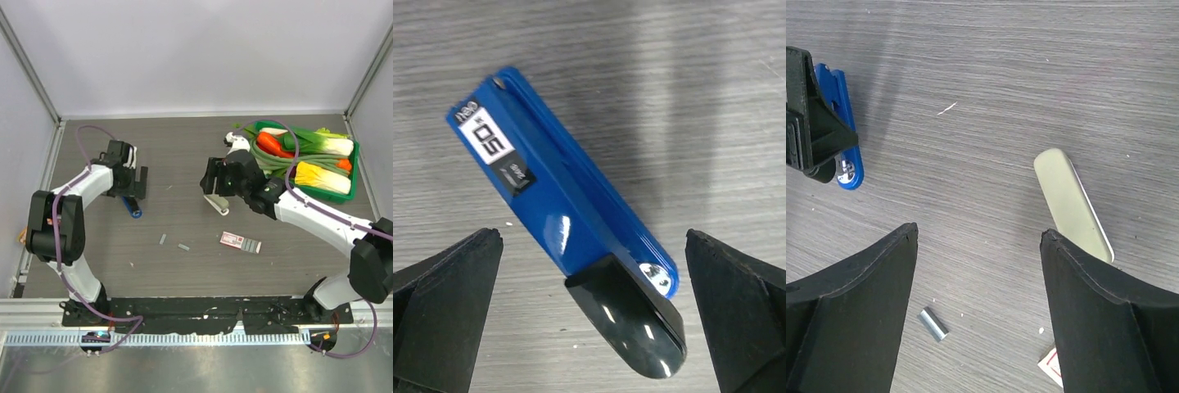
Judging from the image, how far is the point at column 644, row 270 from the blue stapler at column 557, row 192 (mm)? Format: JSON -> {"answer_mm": 79}
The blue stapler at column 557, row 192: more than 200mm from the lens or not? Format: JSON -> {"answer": false}
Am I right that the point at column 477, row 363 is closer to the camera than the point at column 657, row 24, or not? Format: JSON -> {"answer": false}
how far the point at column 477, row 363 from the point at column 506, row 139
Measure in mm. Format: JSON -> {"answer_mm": 185}
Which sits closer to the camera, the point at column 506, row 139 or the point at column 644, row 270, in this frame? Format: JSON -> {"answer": "point at column 506, row 139"}
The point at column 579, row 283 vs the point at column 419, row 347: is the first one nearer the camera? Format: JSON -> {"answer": false}
